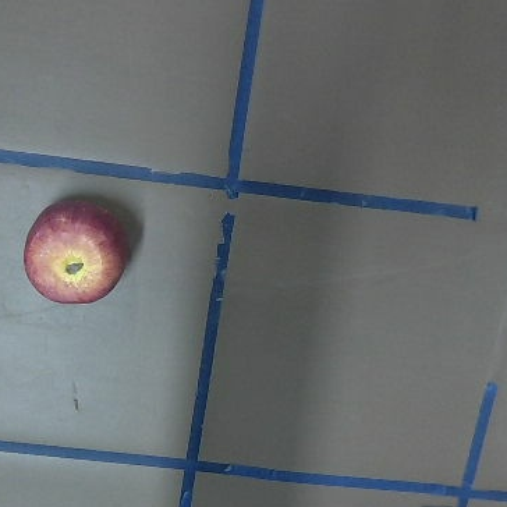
Does the red apple lie within pixel columns 0 to width / 2? Answer: Yes.
If the photo were rotated 180 degrees, which side would the red apple end up on, left or right? Answer: Right.
